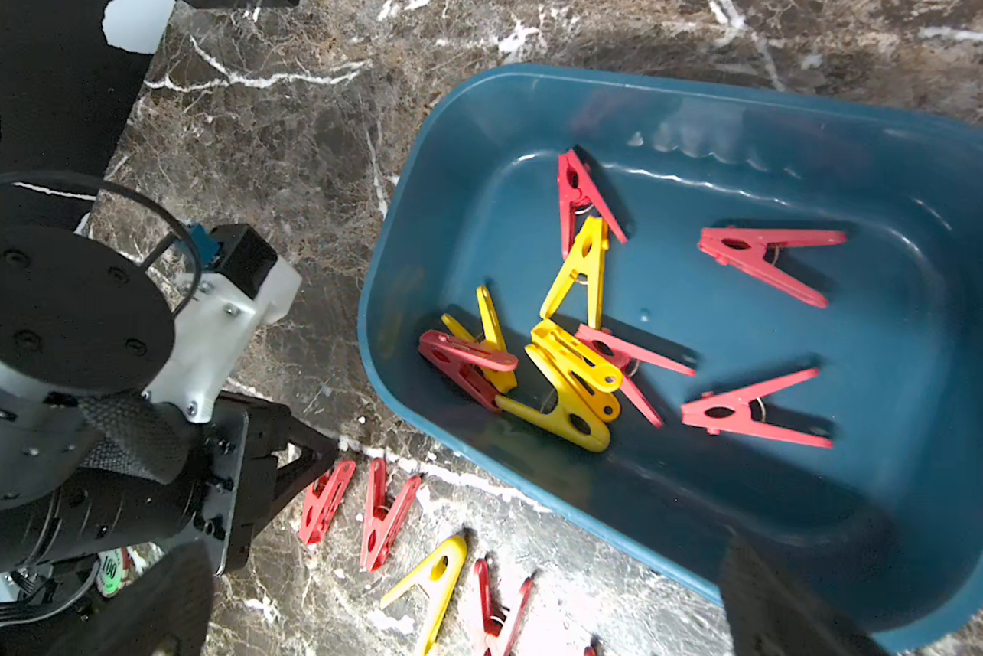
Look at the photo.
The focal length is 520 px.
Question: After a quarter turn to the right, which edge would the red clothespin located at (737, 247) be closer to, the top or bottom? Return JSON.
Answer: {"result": "bottom"}

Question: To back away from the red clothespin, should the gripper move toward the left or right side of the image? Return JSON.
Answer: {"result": "left"}

